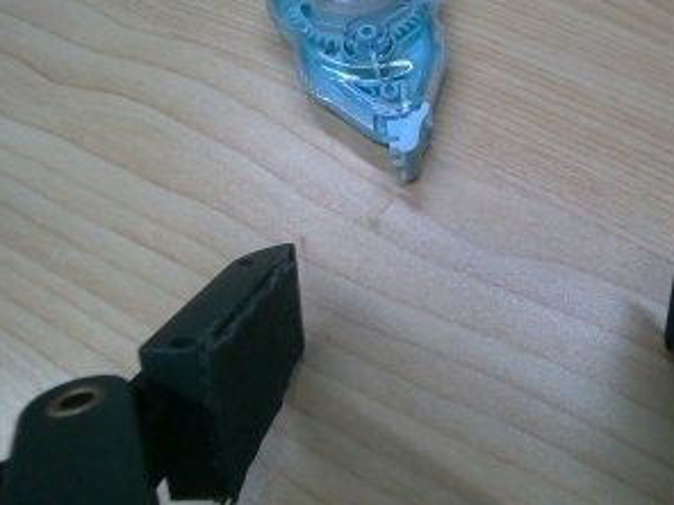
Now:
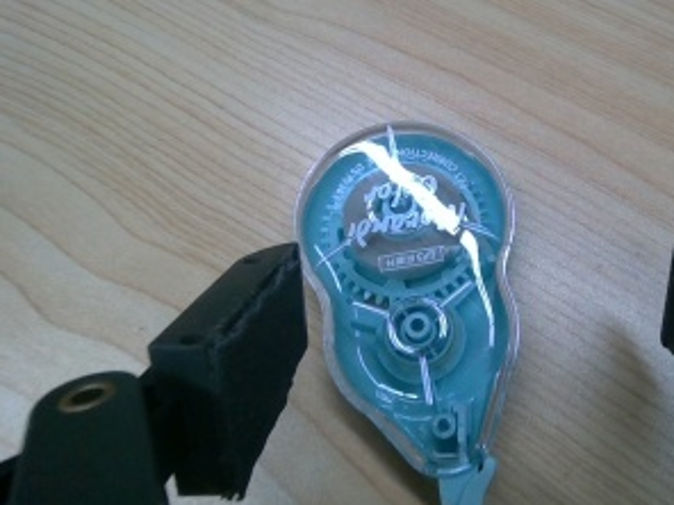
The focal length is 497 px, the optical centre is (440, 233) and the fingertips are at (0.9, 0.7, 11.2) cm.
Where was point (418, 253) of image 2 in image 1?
out of view
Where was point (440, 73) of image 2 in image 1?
out of view
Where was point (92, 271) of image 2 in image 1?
[91, 50]
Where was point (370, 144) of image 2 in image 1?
out of view
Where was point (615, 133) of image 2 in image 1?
out of view
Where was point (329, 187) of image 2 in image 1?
out of view
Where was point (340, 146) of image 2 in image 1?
out of view
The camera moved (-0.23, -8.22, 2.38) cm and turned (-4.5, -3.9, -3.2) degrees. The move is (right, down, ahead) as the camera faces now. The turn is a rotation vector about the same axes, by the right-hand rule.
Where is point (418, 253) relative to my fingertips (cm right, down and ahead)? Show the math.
Same point in image 1: out of view, so can't triangulate
Depth ≈ 10.8 cm
Right of the camera = (x - centre x) * depth / focal length = (418 - 440) * 10.8 / 497 = -0.5 cm
Down from the camera = (y - centre y) * depth / focal length = (253 - 233) * 10.8 / 497 = 0.4 cm
From the fingertips = (right, down, depth) - fingertips = (-0.5, 0.4, 10.8) - (0.9, 0.7, 11.2) = (-1.4, -0.3, -0.4) cm
Between the fingers? yes
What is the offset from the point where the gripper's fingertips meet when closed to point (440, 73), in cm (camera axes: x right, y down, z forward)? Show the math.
Same point in image 1: out of view, so can't triangulate
Depth ≈ 15.0 cm
Right of the camera = (x - centre x) * depth / focal length = (440 - 440) * 15.0 / 497 = 0.0 cm
Down from the camera = (y - centre y) * depth / focal length = (73 - 233) * 15.0 / 497 = -4.8 cm
From the fingertips = (right, down, depth) - fingertips = (0.0, -4.8, 15.0) - (0.9, 0.7, 11.2) = (-0.9, -5.5, 3.8) cm
Between the fingers? no
